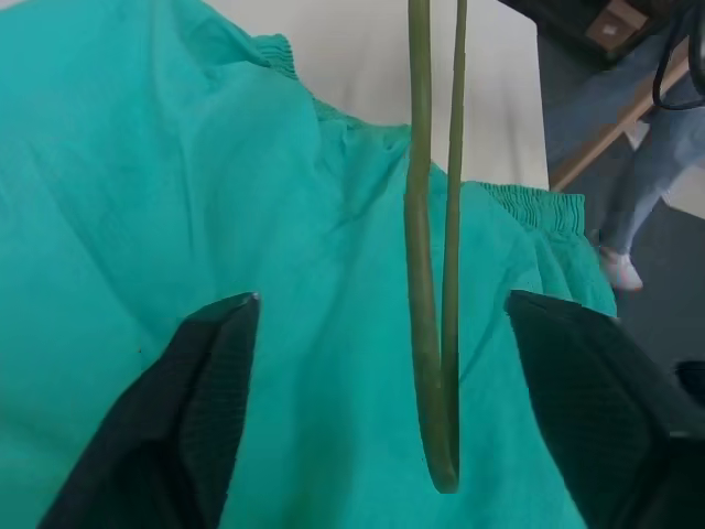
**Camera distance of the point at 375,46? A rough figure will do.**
Maybe 353 mm.

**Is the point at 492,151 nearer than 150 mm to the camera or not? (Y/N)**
N

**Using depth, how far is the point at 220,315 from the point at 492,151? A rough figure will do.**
About 291 mm apart.

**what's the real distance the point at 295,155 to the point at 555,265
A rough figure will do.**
Straight line: 145 mm.

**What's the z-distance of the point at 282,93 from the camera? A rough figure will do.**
I'd estimate 200 mm.

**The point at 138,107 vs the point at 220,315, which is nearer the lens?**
I'd say the point at 220,315.

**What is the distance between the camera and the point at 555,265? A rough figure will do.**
The point at 555,265 sits about 227 mm away.

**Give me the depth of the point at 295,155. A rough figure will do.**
The point at 295,155 sits about 189 mm away.

